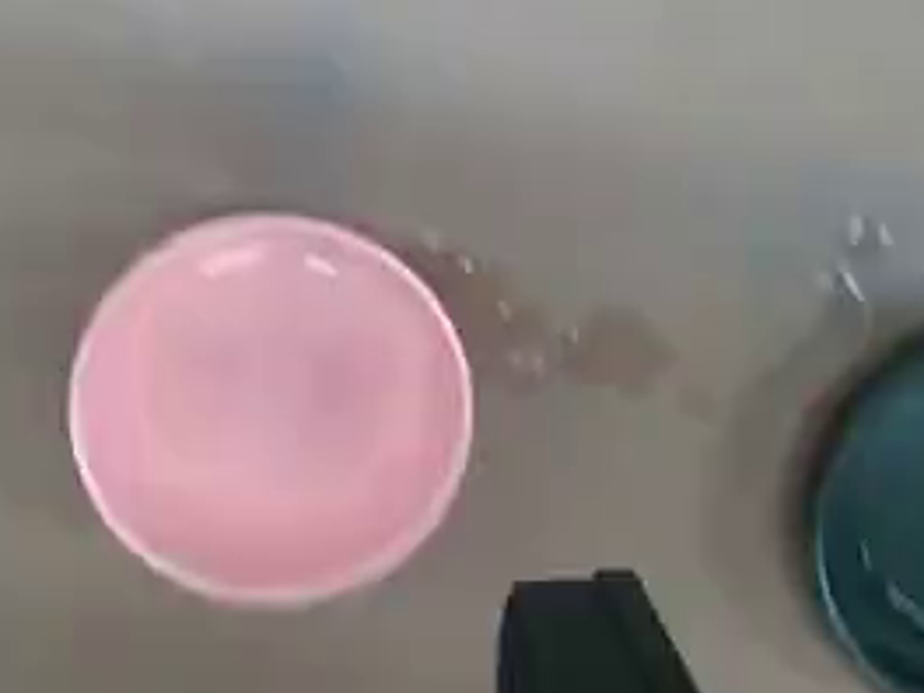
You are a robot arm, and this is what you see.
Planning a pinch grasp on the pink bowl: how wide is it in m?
Roughly 0.136 metres.
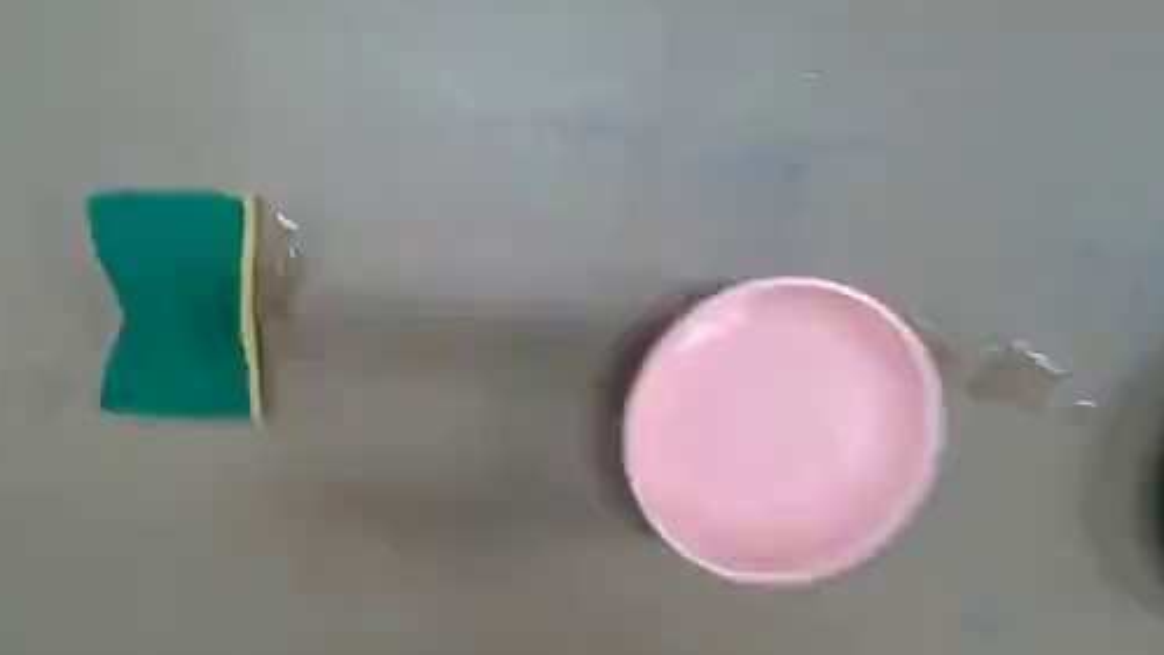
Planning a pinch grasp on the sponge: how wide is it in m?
Roughly 0.063 metres.
